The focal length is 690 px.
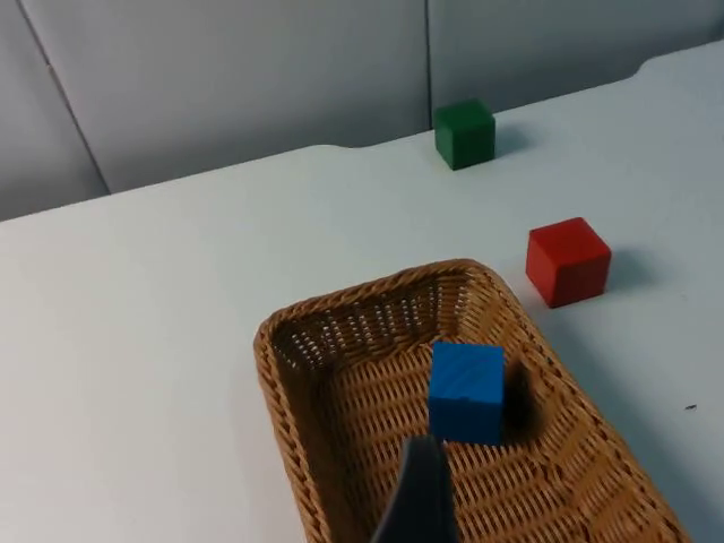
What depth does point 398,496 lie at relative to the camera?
9.3 centimetres

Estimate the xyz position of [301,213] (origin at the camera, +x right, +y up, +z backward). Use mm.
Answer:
(-67, 74, -721)

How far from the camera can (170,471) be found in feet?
1.69

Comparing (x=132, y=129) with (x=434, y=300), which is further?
(x=132, y=129)

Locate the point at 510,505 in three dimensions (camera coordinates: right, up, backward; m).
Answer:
(0.096, -0.147, -0.465)

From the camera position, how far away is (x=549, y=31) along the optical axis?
2.765 feet

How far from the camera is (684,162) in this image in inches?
28.35

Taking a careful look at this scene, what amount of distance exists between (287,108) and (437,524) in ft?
2.54

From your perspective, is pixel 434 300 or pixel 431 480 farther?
pixel 434 300

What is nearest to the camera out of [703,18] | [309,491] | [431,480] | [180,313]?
[431,480]

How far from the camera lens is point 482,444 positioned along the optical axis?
0.50m

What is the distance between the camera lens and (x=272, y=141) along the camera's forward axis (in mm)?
844

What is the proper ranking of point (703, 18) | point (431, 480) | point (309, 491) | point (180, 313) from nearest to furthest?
point (431, 480)
point (309, 491)
point (180, 313)
point (703, 18)

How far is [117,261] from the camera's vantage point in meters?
0.69

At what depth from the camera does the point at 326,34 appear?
0.77 metres

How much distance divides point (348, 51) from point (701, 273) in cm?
44.1

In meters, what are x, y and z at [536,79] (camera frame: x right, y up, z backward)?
(0.216, 0.259, -0.883)

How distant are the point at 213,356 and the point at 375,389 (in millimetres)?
147

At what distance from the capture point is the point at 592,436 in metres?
0.44

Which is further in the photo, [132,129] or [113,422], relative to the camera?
[132,129]

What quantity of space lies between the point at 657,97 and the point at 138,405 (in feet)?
2.15

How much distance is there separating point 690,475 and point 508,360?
14.3cm

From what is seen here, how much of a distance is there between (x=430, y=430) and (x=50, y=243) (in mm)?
457
